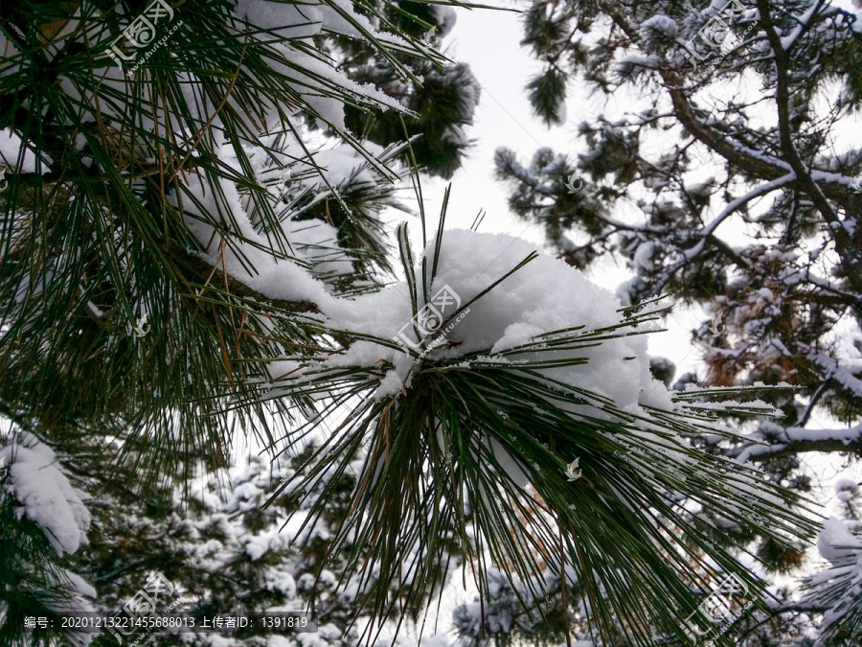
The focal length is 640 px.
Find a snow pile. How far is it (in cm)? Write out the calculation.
Location: (505, 319)
Edges: (324, 308), (646, 339)
Apparent size = √((646 - 324)² + (339 - 308)²) = 323 px
Actual size ≈ 11.5 cm
Depth = focal length × actual size / apparent size = 640 × 11.5 / 323 = 22.8 cm
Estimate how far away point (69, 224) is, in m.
0.260
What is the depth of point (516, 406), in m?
0.221
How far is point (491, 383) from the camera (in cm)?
22.4
